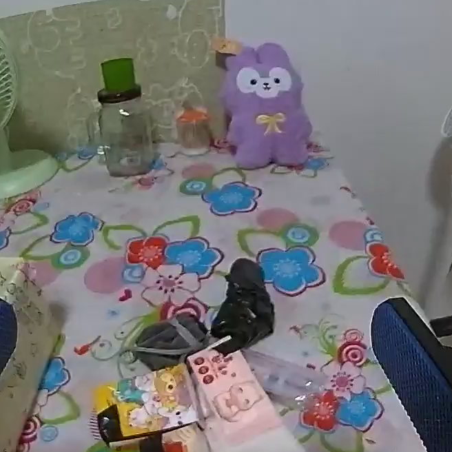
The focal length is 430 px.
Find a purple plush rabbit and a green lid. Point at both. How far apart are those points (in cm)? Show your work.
Purple plush rabbit: pixel (260, 94), depth ≈ 67.1 cm
Green lid: pixel (119, 75), depth ≈ 64.1 cm
Gap in the image plane ≈ 22.5 cm
Depth gap = 67.1 - 64.1 = 3.0 cm
Distance = √(gap in the image plane² + depth gap²) = √(22.5² + 3.0²) = 22.7 cm
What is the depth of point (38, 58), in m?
0.75
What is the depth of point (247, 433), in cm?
26.0
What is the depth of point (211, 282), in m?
0.45
